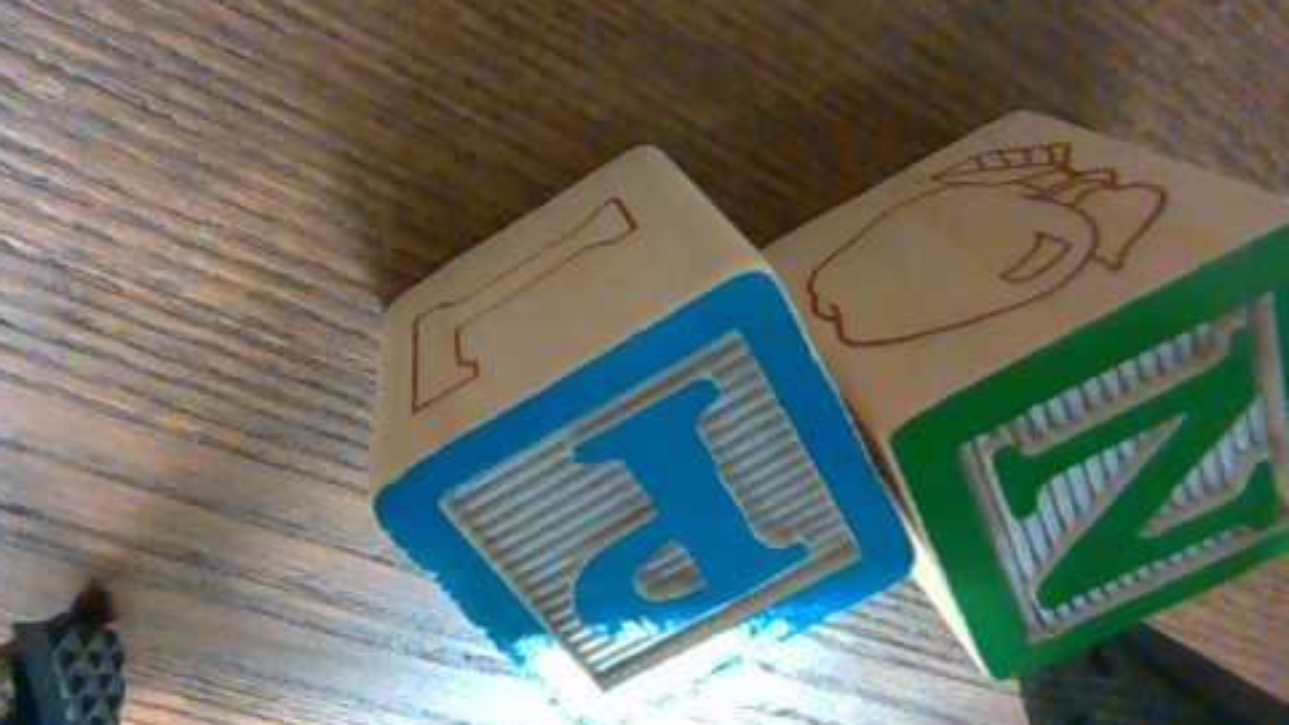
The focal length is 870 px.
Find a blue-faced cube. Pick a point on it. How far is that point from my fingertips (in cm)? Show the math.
Where the fingertips would meet: pixel (531, 654), depth: about 9.5 cm
Blue-faced cube: pixel (632, 496), depth: about 5.9 cm
Ahead = object depth - fingertip depth = 5.9 - 9.5 = -3.6 cm
Right of the fingertips: about 0.7 cm
Down from the fingertips: about -2.4 cm
Distance = sqrt(ahead^2 + right^2 + down^2) = sqrt((-3.6)^2 + 0.7^2 + (-2.4)^2) = 4.4 cm
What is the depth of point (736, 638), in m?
0.07
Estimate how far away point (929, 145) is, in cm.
8.2
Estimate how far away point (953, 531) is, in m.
0.06
